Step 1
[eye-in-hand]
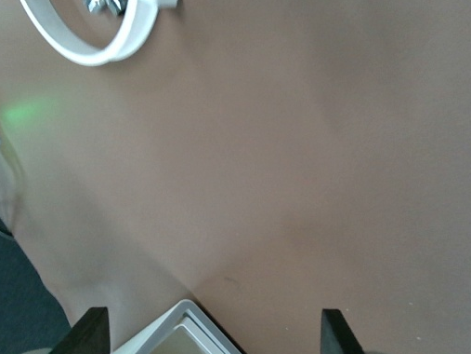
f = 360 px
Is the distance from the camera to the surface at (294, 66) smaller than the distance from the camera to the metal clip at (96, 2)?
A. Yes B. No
A.
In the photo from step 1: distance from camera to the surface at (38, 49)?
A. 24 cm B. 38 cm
B.
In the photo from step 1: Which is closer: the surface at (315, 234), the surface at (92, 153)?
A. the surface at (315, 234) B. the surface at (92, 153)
A.
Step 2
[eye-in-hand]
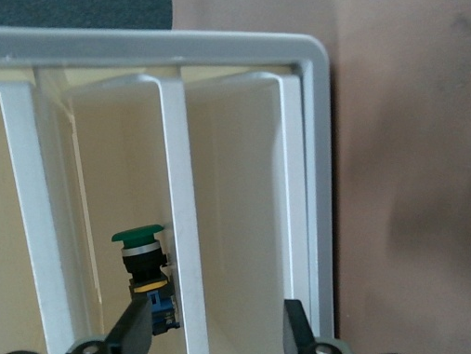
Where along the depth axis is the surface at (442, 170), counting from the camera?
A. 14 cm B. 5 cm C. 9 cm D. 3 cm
A.
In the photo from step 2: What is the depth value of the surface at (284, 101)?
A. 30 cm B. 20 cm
B.
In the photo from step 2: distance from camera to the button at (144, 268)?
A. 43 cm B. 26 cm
B.
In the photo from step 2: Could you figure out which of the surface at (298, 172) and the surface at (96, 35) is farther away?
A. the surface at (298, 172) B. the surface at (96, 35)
A.
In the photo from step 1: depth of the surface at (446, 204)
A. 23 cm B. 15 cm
A.
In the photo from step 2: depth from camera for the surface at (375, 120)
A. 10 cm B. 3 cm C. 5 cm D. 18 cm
D.
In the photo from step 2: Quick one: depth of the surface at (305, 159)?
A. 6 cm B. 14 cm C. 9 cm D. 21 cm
D.
